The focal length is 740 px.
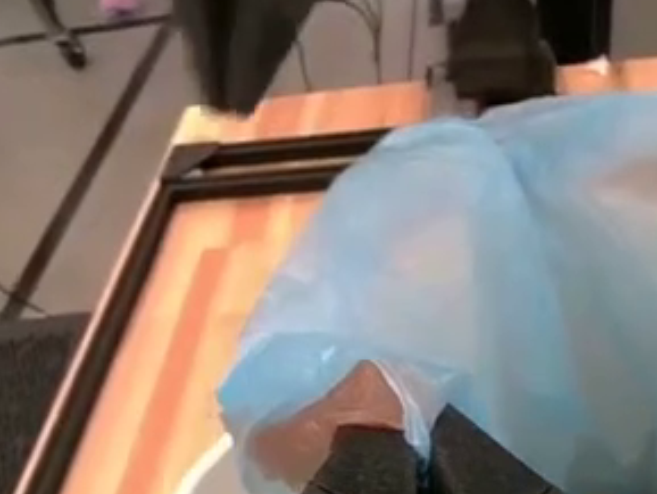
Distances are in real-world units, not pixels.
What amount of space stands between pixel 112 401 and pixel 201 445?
0.11 metres

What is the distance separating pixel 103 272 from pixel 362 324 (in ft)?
6.48

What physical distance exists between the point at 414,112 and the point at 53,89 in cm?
230.4

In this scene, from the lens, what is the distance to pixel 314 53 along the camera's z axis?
8.203 feet

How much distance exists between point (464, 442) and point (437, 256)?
49 mm

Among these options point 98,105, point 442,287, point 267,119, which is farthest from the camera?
point 98,105

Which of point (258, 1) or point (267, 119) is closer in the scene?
point (258, 1)

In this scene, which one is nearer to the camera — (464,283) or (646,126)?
(464,283)

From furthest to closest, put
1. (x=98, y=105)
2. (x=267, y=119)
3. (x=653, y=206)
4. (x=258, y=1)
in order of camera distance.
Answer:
(x=98, y=105) → (x=267, y=119) → (x=258, y=1) → (x=653, y=206)

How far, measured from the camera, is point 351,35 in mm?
2540

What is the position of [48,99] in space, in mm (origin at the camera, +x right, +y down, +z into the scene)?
(-1021, -535, 2770)

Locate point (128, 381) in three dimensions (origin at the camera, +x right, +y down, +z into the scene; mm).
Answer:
(-182, 123, 671)

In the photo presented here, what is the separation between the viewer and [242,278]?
0.73m

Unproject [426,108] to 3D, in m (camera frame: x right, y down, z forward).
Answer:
(0.112, -0.156, 0.849)

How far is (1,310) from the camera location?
6.508ft

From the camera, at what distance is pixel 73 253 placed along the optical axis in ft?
6.83

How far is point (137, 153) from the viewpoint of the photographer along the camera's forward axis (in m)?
2.38

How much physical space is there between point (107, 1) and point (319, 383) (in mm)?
3200

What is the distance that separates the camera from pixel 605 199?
148 mm

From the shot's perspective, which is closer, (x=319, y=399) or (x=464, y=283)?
(x=319, y=399)

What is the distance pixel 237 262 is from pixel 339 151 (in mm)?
177

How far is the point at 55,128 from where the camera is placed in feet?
8.55

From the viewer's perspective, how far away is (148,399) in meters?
0.65
